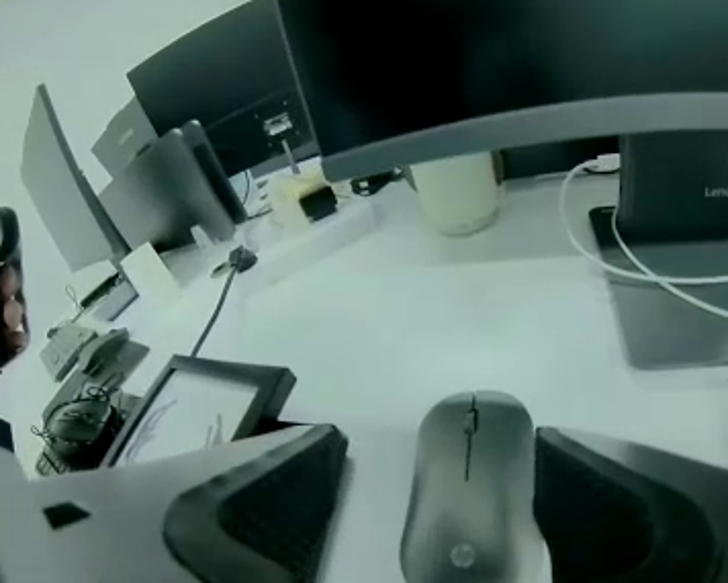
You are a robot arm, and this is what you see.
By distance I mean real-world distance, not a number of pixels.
distance from point column 510, row 213 to point column 700, row 393 ... 25.7 cm.
point column 700, row 393 z-depth ... 10.0 cm.
point column 510, row 213 z-depth ... 31.0 cm.
camera range to point column 645, row 238 ... 17.5 cm.
real distance point column 669, row 299 to point column 581, row 127 ... 13.7 cm.
point column 669, row 299 range from camera ... 13.8 cm.
